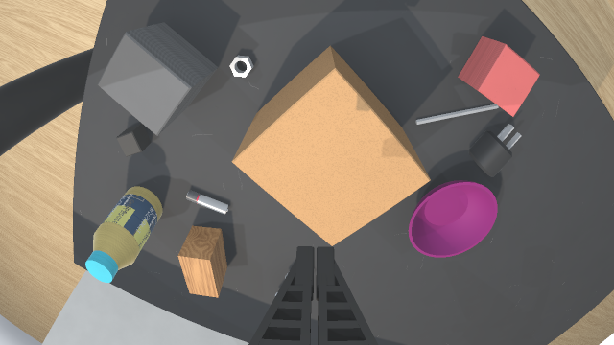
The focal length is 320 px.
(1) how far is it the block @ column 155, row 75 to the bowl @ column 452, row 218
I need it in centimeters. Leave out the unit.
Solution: 31.0
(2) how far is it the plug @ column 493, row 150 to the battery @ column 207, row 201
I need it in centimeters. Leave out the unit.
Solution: 27.5
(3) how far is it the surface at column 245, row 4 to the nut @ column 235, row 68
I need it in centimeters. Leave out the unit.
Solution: 5.3
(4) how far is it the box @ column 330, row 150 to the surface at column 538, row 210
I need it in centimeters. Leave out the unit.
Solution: 30.1
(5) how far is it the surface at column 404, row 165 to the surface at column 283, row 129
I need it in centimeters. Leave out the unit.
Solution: 7.7
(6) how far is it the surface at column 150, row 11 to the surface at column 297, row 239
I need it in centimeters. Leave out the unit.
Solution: 27.0
